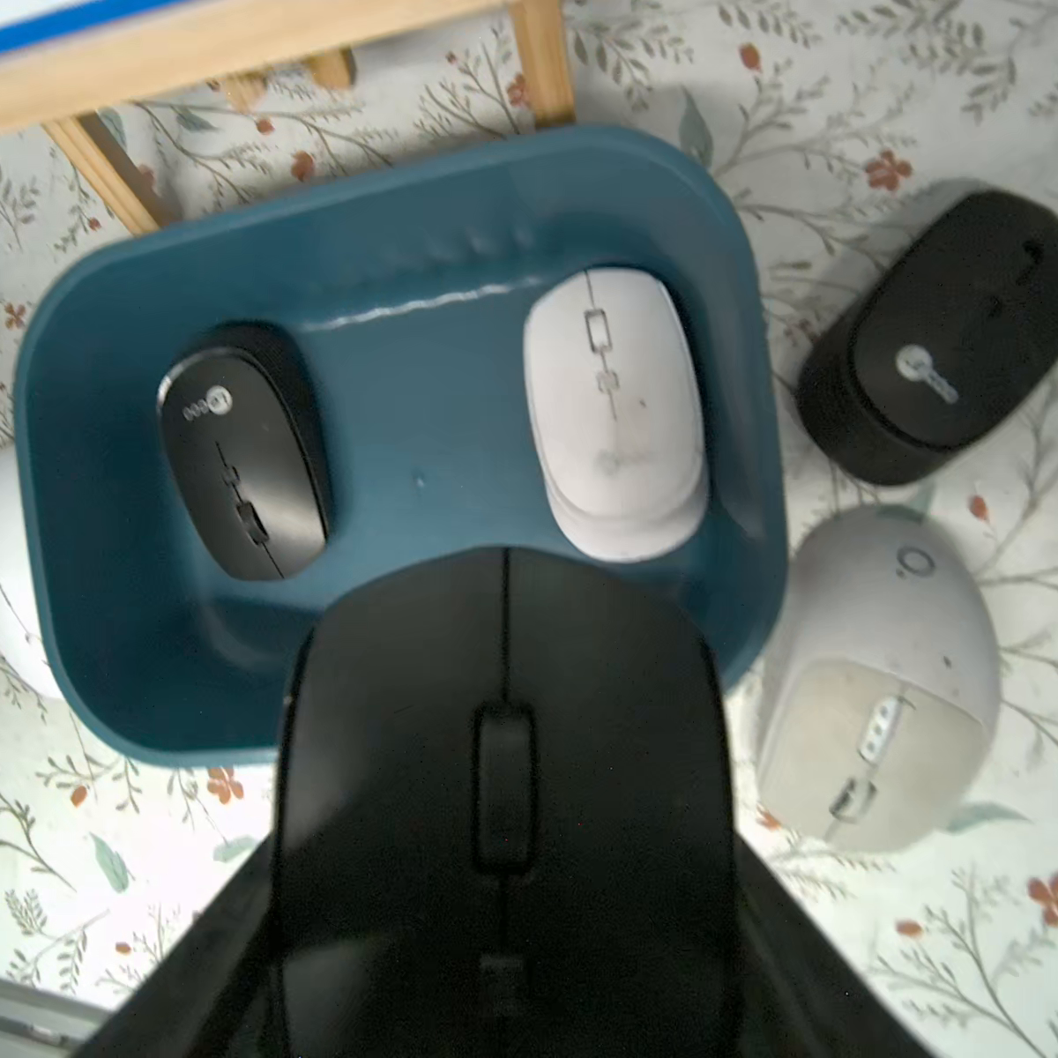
Grasp planning: width of the black mouse at (239, 409)?
(A) 60 mm
(B) 99 mm
(A)
How far back from the lens is the black mouse at (239, 409)?
(A) 343 mm
(B) 225 mm
(B)
